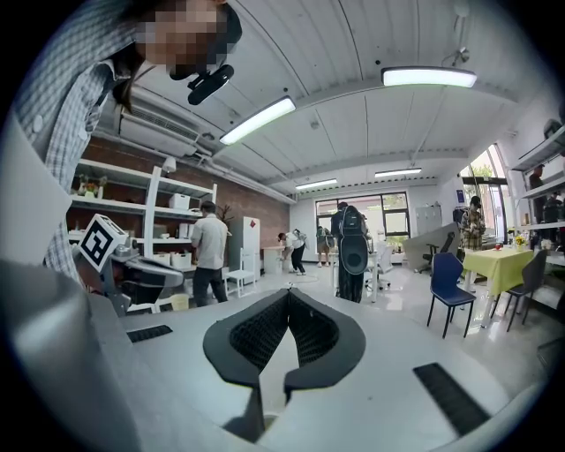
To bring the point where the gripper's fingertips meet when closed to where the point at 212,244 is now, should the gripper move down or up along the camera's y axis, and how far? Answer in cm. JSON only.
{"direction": "down", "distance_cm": 14.8}

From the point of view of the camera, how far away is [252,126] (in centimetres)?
147.8

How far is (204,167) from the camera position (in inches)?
92.36

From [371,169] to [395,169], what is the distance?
2.266ft

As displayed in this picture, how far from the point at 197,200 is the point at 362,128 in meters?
3.381

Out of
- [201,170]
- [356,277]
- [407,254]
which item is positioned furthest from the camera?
[407,254]

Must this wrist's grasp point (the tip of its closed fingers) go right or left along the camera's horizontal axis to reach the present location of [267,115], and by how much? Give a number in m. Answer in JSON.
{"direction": "left", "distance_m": 0.236}

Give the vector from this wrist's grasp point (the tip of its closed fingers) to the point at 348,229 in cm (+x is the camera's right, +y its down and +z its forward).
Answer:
(76.5, -1.7, 150.1)

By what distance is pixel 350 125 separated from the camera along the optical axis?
1831mm

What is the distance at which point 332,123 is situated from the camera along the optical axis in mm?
1822

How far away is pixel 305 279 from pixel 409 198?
428.9cm

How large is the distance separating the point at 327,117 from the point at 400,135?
148.7 centimetres

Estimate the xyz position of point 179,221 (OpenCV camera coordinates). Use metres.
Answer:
(-1.997, -0.094, 2.061)

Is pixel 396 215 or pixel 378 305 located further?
pixel 396 215

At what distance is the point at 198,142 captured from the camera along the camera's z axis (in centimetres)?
207.5

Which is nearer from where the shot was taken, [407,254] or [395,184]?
[407,254]

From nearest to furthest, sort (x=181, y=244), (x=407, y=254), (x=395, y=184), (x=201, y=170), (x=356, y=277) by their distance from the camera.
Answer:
1. (x=356, y=277)
2. (x=181, y=244)
3. (x=201, y=170)
4. (x=407, y=254)
5. (x=395, y=184)

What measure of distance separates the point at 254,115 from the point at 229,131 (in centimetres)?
48.3

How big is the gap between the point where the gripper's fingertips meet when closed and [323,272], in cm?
404.0

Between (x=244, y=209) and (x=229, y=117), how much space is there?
7.512 ft

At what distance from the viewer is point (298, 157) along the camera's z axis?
2.898 m

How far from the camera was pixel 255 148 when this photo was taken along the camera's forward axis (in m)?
2.529

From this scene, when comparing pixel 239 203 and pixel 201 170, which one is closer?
pixel 201 170

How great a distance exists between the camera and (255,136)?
7.070ft

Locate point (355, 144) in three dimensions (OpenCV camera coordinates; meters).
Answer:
(1.352, -1.656, 2.288)

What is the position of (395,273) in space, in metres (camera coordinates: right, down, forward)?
(2.881, 1.271, 2.939)

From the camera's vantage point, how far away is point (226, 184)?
3.092 m
